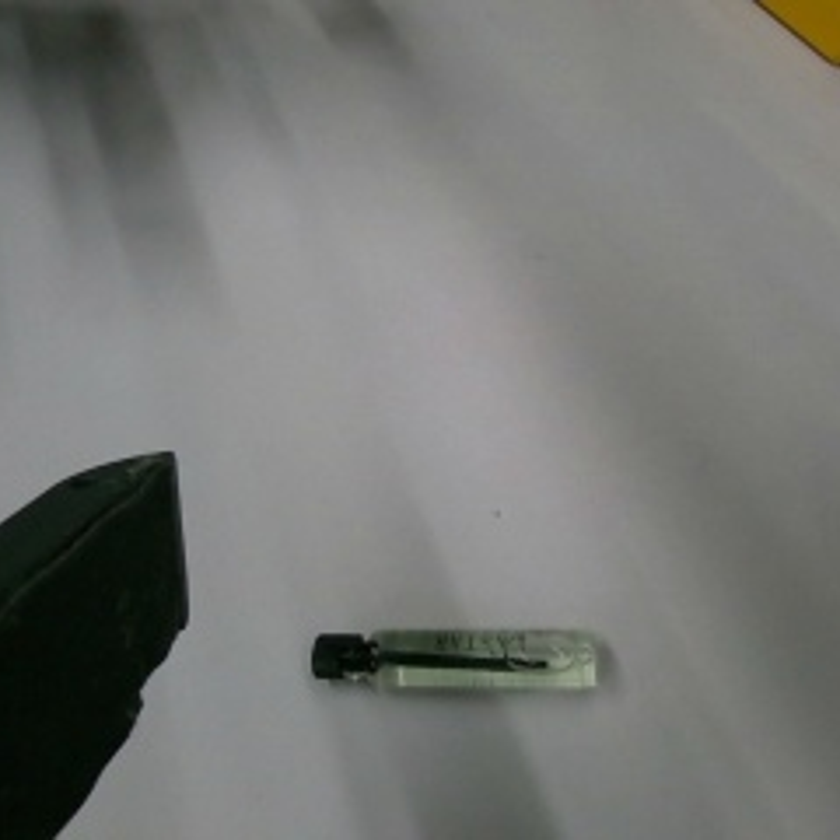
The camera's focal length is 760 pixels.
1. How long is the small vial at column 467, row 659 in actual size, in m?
0.052 meters
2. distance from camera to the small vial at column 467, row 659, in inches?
5.5 inches
